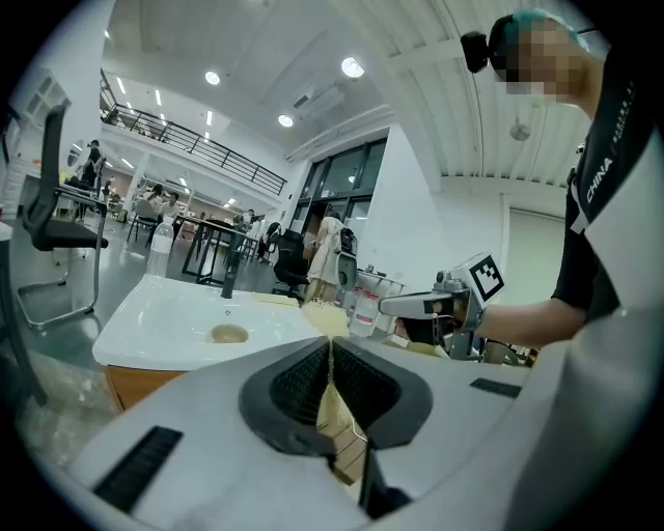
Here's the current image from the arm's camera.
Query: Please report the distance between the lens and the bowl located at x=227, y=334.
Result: 0.43 meters
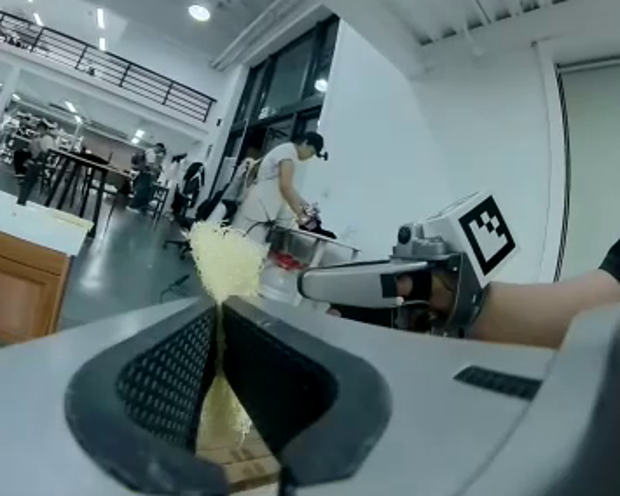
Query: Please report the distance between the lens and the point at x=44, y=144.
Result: 2.50 meters
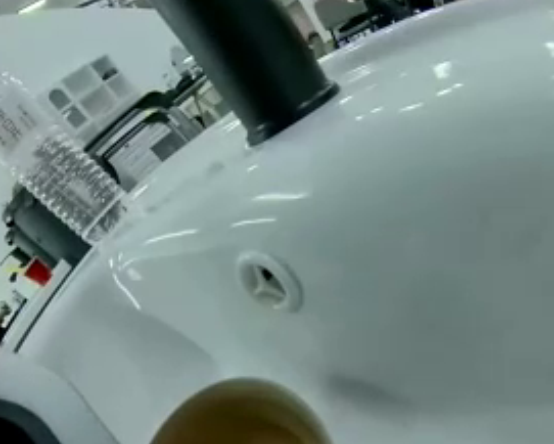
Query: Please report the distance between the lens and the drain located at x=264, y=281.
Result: 0.12 meters
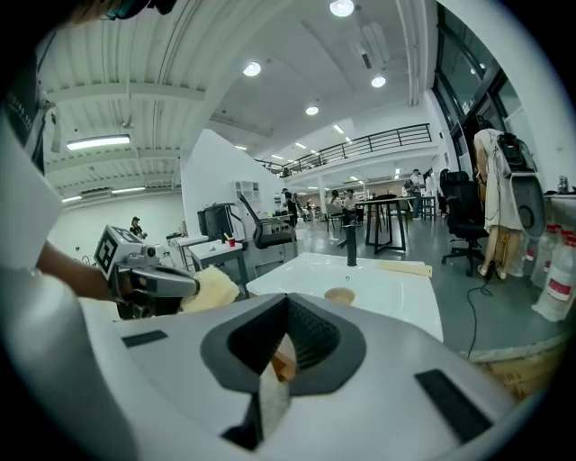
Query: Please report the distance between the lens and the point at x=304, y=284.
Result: 0.52 meters
